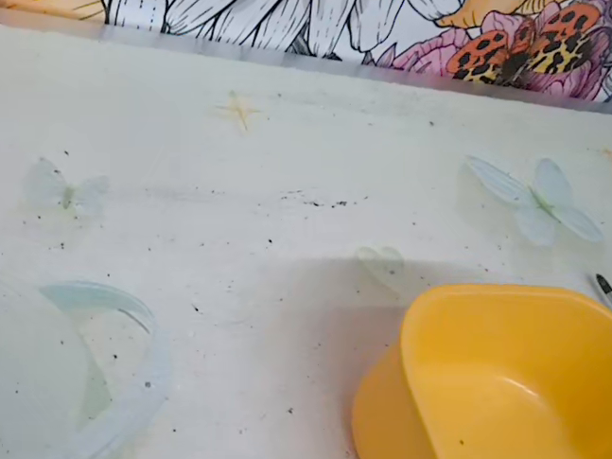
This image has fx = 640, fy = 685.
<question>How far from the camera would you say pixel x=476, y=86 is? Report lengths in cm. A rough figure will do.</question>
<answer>I'd estimate 66 centimetres.</answer>
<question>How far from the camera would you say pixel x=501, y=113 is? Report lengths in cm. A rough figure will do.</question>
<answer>I'd estimate 61 centimetres.</answer>
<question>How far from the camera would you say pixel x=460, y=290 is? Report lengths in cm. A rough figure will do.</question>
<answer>I'd estimate 32 centimetres.</answer>
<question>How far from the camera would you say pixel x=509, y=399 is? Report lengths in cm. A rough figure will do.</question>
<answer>I'd estimate 38 centimetres.</answer>
